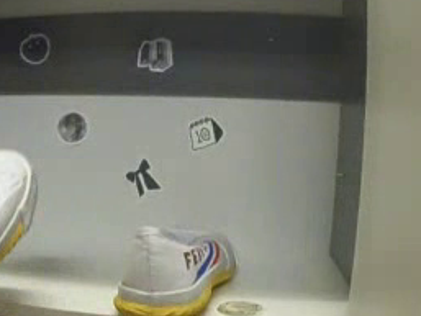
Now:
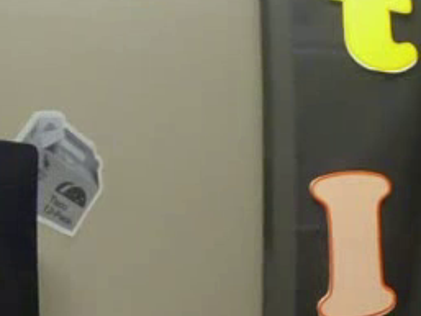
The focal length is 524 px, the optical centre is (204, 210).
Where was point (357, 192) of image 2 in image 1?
out of view
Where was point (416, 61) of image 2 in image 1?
out of view
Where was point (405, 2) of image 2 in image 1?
out of view
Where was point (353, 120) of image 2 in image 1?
out of view
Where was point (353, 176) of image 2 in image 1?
out of view
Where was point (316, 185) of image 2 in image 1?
out of view
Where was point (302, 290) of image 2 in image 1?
out of view
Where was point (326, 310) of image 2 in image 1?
out of view
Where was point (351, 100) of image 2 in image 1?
out of view
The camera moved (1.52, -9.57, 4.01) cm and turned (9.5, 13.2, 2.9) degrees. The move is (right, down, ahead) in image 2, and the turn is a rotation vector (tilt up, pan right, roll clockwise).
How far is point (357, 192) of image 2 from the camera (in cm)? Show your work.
Same point in image 1: out of view, so can't triangulate
Depth by eye ~ 99.3 cm
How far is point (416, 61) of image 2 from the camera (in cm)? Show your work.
Same point in image 1: out of view, so can't triangulate
Depth by eye ~ 102.6 cm
